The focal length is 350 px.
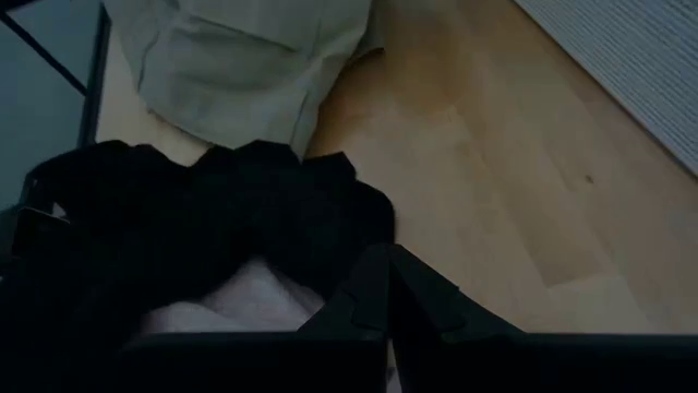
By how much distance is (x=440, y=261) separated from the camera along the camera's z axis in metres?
0.235

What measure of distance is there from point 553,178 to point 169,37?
31.5 centimetres

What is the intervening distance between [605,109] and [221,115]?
297mm

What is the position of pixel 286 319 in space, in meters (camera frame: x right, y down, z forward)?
(-0.030, 0.054, 0.159)

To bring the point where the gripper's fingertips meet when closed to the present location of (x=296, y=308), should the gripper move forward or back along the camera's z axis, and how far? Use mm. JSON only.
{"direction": "forward", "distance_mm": 56}

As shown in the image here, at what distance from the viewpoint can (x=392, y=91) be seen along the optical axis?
0.996 ft

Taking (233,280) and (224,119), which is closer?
(233,280)

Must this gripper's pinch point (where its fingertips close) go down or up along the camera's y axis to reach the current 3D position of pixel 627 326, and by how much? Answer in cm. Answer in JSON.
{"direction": "down", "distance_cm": 5.4}

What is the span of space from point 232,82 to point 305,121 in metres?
0.070

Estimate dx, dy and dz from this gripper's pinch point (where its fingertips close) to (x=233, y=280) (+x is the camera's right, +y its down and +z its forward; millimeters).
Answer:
(-67, 20, 59)

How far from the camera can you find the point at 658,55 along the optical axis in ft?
0.681

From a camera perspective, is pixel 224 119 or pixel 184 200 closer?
pixel 184 200

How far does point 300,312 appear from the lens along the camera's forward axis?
16.3 cm

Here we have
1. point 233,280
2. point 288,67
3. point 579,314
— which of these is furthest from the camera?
point 288,67

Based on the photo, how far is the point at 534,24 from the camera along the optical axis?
30.4 cm

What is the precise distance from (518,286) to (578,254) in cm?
4.3

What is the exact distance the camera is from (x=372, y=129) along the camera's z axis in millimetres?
291

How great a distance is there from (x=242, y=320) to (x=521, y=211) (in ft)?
0.618

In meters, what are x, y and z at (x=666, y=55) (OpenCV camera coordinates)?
(0.182, -0.083, 0.202)

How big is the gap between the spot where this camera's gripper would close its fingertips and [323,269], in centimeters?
8.1

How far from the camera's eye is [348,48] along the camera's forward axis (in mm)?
283

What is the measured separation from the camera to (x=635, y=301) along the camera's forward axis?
20.3 cm

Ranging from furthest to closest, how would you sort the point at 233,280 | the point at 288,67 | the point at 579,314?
the point at 288,67, the point at 579,314, the point at 233,280

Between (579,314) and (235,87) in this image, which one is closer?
(579,314)

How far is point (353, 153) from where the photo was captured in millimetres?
285

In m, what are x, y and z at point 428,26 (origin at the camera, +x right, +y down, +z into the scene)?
(0.071, -0.161, 0.328)

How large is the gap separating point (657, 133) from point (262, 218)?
0.260m
